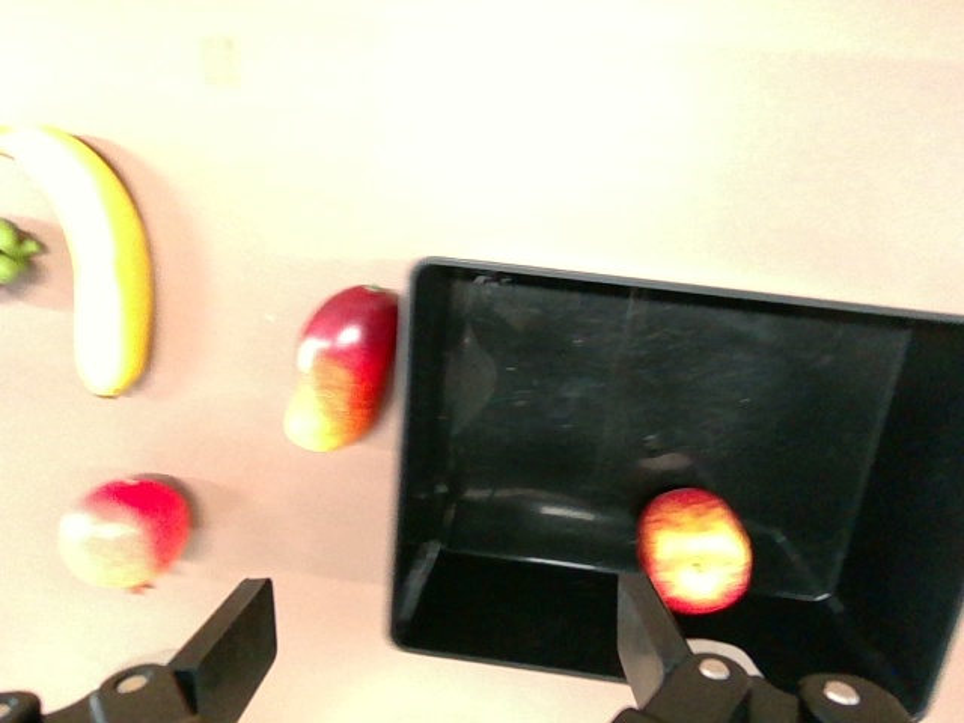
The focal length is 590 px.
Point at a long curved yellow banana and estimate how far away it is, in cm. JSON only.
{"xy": [95, 210], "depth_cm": 37.2}
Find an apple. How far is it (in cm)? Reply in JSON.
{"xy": [695, 550], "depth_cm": 36.0}
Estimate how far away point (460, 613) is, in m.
0.385
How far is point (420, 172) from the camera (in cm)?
37.9
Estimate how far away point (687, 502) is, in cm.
38.2
